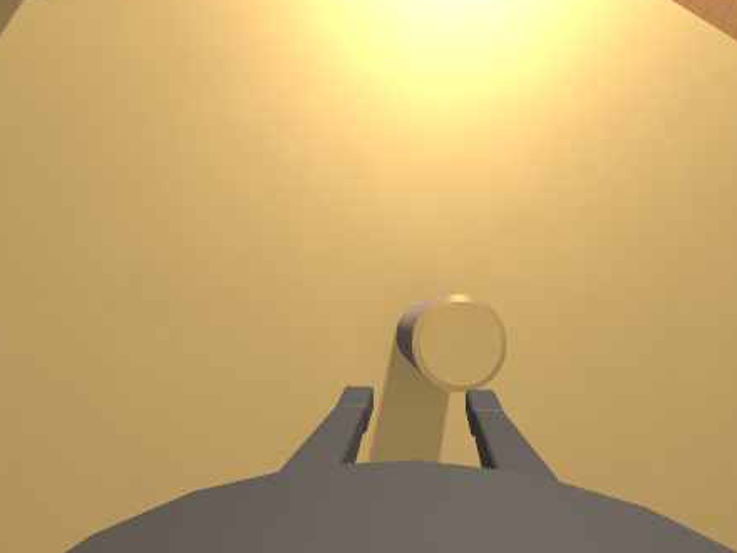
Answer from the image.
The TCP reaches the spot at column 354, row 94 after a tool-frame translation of 0.06 m to the left, 0.17 m up and 0.27 m forward.
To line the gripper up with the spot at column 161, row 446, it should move 0.20 m to the left and 0.11 m down.
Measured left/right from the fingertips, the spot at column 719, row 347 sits 0.26 m to the right.
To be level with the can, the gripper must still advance 0.11 m.
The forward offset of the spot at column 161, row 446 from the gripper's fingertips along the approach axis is 0.20 m.
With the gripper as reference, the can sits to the right.
